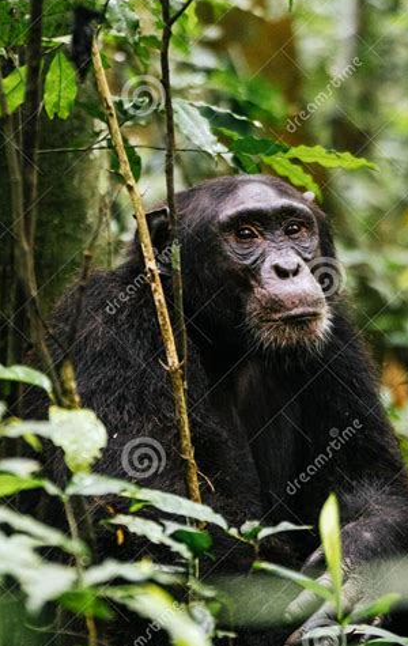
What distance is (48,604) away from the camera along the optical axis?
5.34m

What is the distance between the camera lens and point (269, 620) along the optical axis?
501cm

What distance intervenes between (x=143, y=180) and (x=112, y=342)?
4066 mm

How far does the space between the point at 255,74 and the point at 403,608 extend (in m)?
7.64

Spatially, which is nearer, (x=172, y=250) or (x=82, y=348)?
(x=172, y=250)

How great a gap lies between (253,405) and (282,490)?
1.50 ft

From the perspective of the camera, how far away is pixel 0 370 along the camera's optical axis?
3.20 meters

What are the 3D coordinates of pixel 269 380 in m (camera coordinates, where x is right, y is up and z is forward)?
(0.34, -0.29, 6.26)

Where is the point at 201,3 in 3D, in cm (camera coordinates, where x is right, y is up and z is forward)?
(-2, 279, 1082)

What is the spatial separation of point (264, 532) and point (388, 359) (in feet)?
23.6

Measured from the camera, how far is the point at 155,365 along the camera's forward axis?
214 inches

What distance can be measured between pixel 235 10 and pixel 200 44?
616 mm

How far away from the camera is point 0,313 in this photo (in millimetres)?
6099

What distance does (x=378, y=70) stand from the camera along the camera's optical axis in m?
14.3

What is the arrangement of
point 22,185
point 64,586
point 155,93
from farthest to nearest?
point 155,93, point 22,185, point 64,586

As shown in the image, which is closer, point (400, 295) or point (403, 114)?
point (400, 295)

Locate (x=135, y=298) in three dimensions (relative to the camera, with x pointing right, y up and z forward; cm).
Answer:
(-32, 11, 564)

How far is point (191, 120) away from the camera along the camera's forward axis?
538cm

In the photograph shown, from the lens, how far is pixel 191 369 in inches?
219

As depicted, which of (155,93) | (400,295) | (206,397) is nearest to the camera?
(206,397)

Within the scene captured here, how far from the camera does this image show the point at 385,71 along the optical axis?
47.8 ft

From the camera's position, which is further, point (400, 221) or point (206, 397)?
point (400, 221)

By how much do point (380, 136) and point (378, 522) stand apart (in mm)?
9286
